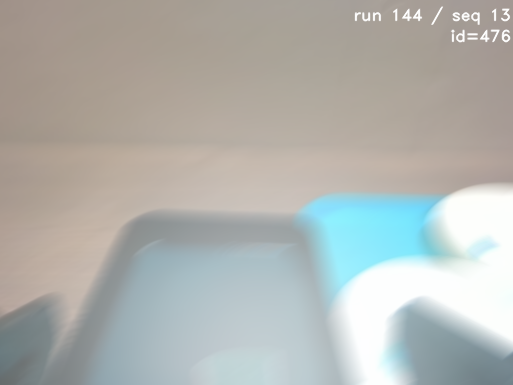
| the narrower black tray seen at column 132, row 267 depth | 13.2in. |
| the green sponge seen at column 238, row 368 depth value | 8.9in. |
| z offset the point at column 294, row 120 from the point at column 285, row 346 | 13.1in. |
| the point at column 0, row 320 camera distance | 2.8in. |
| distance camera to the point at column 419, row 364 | 3.5in. |
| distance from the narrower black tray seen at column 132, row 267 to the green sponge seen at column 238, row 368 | 6.4in. |
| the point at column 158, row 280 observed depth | 12.8in. |
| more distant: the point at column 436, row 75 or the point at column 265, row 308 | The point at column 436, row 75. |
